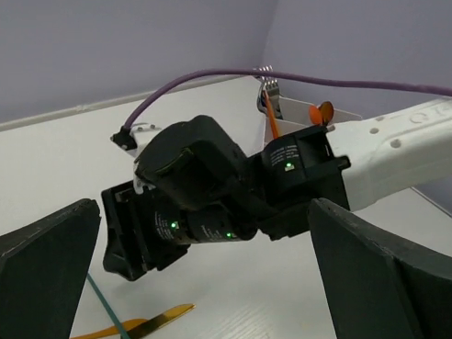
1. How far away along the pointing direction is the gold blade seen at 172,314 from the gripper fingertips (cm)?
Approximately 6.2 centimeters.
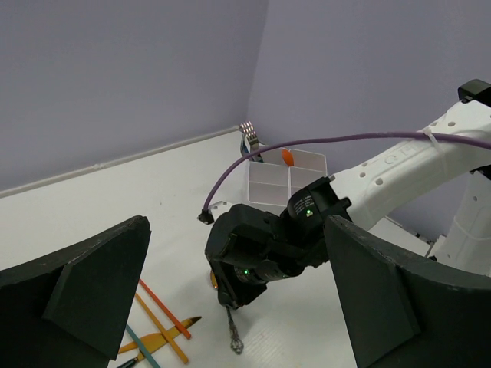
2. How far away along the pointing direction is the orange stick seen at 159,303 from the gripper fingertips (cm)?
Approximately 8.2 centimeters.
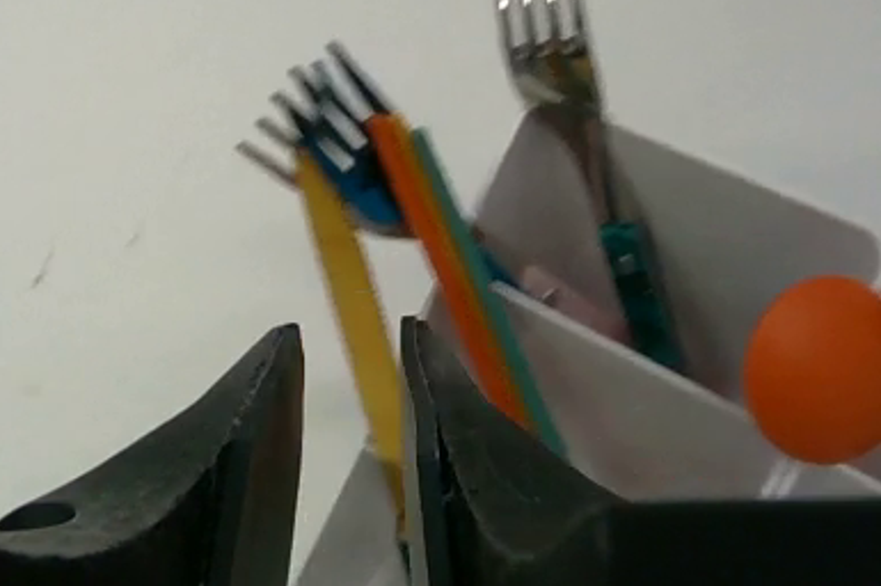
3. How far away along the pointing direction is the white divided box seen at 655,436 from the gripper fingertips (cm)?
Approximately 2.5 centimeters.
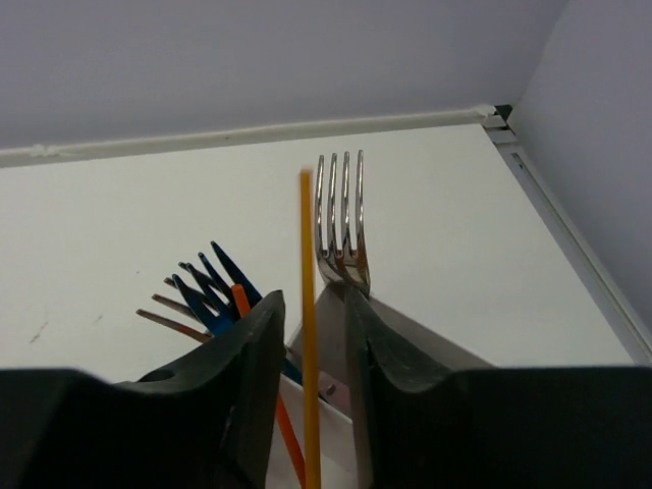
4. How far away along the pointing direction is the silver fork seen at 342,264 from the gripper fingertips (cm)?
Approximately 2.1 centimeters.
